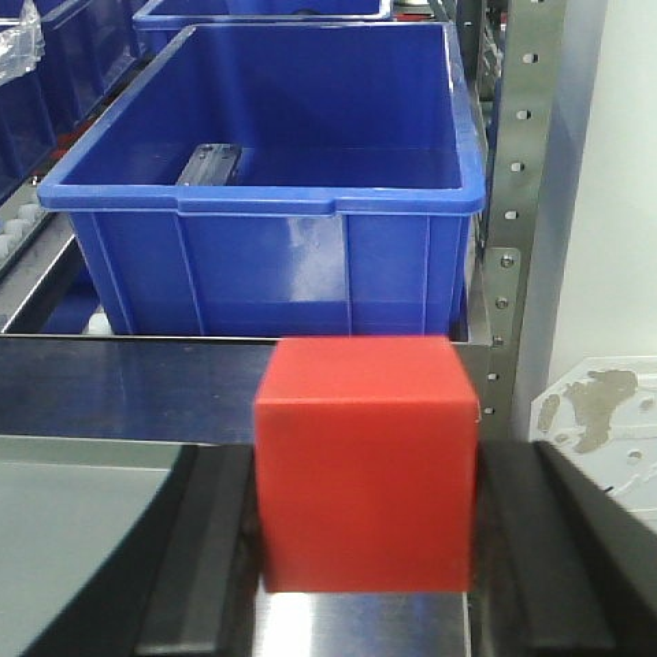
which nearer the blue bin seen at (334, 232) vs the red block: The red block.
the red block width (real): 3.4 cm.
